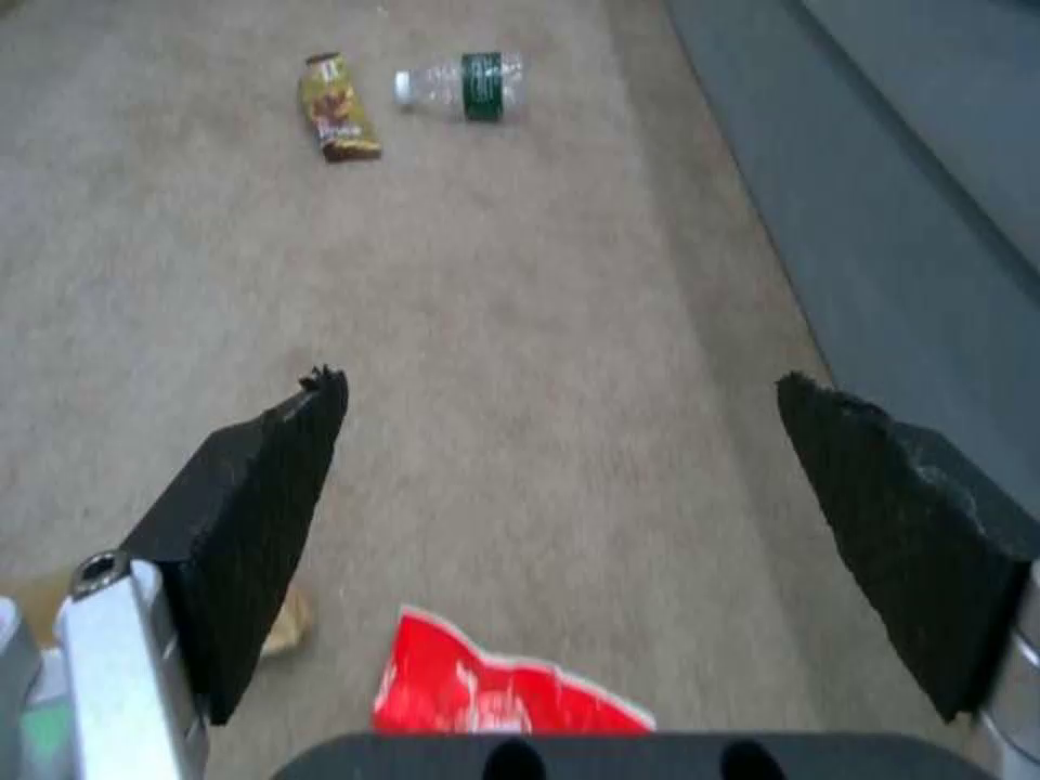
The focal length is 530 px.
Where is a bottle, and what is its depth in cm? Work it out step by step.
Pixel: (478, 88)
Edge pixels: (394, 86), (523, 86)
Size in the image = 523 - 394 = 129 px
Real size ~ 17.3 cm
Distance = focal length * real size / size in the image = 530 * 17.3 / 129 = 71.1 cm
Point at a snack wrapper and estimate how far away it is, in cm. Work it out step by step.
Pixel: (334, 109)
Edge pixels: (310, 121), (360, 100)
Size in the image = sqrt((360 - 310)**2 + (121 - 100)**2) = 54 px
Real size ~ 7.4 cm
Distance = focal length * real size / size in the image = 530 * 7.4 / 54 = 72.6 cm
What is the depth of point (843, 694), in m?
0.344
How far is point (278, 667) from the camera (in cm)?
32.6
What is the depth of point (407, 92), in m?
0.707
